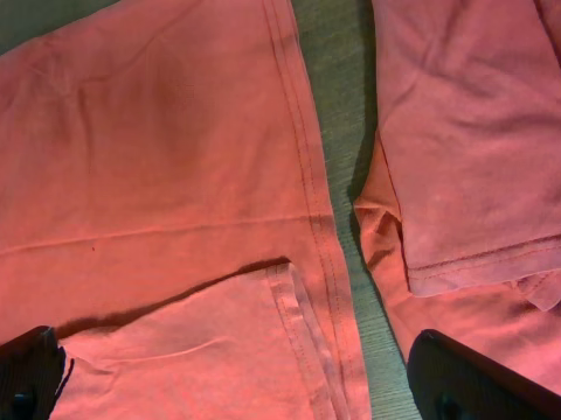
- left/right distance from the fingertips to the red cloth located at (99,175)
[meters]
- 0.095 meters left
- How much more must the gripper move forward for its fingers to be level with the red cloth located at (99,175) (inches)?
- about 7.0 inches
